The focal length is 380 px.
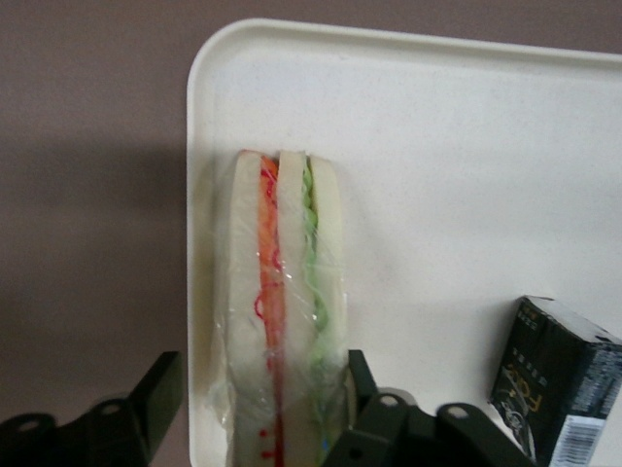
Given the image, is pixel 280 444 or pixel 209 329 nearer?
pixel 280 444

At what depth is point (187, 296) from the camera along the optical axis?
8.35 inches

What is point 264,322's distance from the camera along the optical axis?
138 millimetres

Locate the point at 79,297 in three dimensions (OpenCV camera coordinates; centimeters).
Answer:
(-13.1, 3.3, 20.9)

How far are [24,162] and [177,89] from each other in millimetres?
87

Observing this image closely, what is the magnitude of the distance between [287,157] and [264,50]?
2.21 inches

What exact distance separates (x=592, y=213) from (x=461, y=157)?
85 mm

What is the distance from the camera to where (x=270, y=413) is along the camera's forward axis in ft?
0.447

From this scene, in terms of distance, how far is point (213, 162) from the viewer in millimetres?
194

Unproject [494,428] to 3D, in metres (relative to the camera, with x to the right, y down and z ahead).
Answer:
(0.047, 0.050, 0.098)

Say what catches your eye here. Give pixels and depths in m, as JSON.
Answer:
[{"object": "small dark box", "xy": [549, 374], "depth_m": 0.182}, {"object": "tray", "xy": [466, 146], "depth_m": 0.200}, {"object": "sandwich", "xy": [283, 311], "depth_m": 0.140}]

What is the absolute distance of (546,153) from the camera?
0.203 meters

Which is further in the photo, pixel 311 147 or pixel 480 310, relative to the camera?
pixel 480 310

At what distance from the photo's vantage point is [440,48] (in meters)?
0.187

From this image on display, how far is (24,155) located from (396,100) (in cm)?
19.1

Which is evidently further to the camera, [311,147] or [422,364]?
[422,364]

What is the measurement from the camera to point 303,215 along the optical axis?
0.151 meters

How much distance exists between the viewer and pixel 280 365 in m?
0.137
